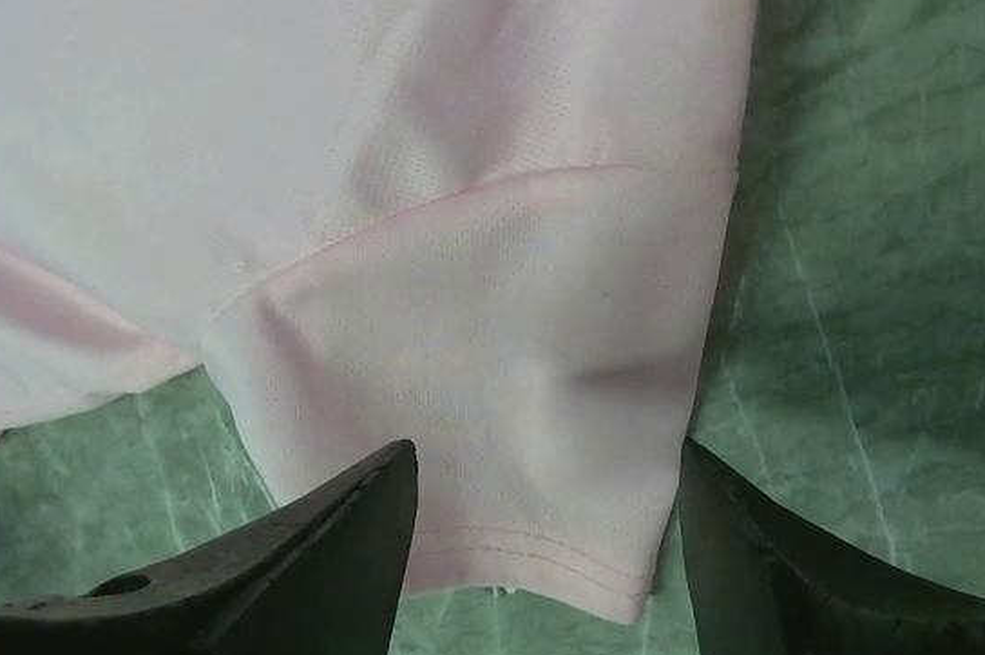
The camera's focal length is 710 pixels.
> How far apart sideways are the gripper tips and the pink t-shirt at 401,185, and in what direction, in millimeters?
Approximately 33 millimeters to the left.
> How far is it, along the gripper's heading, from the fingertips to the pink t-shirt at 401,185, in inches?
Around 2.1 inches forward.
